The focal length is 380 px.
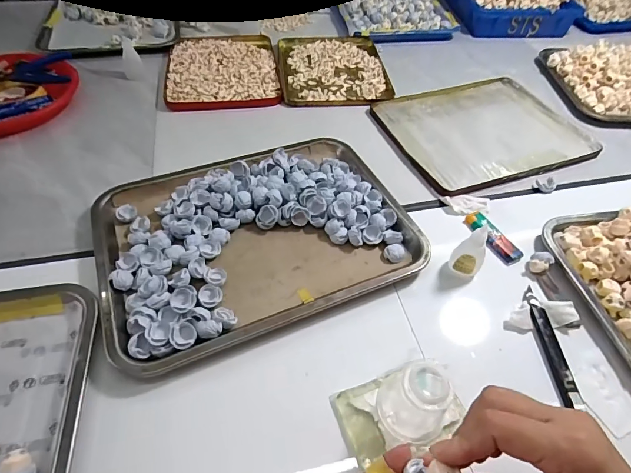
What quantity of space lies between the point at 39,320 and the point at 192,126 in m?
0.346

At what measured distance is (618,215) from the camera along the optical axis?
1.541 feet

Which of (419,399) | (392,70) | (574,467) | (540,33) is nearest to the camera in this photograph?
(574,467)

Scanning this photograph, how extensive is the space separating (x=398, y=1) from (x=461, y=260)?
69.5 cm

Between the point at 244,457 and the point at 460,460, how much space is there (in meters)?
0.223

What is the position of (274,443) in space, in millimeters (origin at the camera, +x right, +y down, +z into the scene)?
(-40, 202, 367)

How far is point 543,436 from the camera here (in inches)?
7.62

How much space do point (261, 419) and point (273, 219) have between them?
0.215 meters

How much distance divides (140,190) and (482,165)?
480mm

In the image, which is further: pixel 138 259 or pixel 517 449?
pixel 138 259

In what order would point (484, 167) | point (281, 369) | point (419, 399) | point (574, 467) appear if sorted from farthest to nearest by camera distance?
point (484, 167), point (281, 369), point (419, 399), point (574, 467)

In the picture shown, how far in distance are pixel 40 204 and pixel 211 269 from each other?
0.256 metres

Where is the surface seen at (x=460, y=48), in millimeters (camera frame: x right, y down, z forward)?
(317, -413, 826)

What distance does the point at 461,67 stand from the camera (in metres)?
0.792

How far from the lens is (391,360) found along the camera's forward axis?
0.379 m

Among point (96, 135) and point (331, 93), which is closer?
point (96, 135)

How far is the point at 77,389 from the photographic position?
32.2 cm

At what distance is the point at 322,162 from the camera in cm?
53.0

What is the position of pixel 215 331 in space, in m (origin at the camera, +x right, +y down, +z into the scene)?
(-0.094, 0.089, 0.351)

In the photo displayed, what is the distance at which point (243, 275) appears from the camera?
0.419m

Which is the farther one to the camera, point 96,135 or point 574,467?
point 96,135

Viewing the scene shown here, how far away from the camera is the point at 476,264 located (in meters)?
0.425

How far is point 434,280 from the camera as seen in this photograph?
0.434 m
